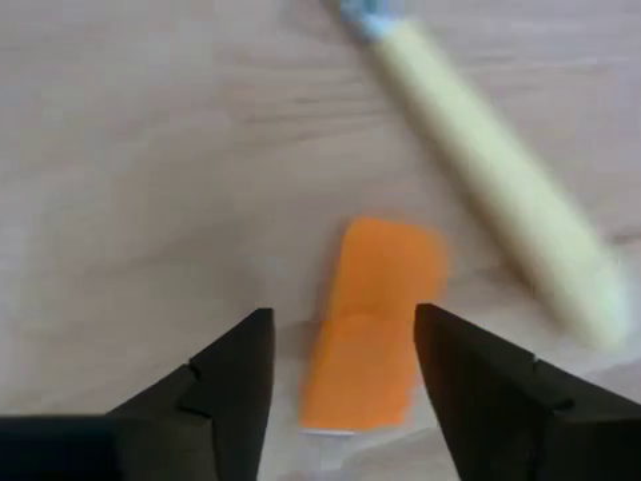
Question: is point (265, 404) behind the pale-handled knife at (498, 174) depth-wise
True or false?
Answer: False.

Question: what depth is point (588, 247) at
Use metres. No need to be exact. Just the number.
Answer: 0.12

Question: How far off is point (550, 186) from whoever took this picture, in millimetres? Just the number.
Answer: 116

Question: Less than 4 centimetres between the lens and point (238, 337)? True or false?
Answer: False.

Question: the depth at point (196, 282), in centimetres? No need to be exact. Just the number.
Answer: 11

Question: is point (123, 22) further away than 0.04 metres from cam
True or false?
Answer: True.

